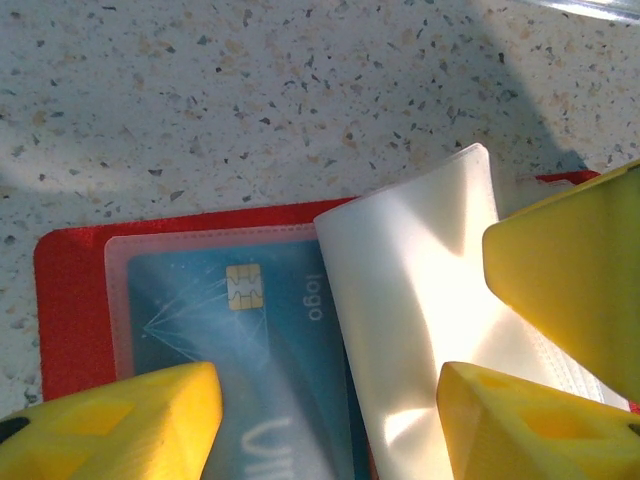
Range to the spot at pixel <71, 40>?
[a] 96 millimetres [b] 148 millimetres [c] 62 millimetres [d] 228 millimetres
a
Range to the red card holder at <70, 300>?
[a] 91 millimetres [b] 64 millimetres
a
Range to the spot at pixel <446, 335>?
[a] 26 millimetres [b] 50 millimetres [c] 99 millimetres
c
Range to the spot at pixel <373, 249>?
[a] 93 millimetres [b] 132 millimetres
a
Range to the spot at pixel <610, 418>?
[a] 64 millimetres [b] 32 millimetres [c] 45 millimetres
a
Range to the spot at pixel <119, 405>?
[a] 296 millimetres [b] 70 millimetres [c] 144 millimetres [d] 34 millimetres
b
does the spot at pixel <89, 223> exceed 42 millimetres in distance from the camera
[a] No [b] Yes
b
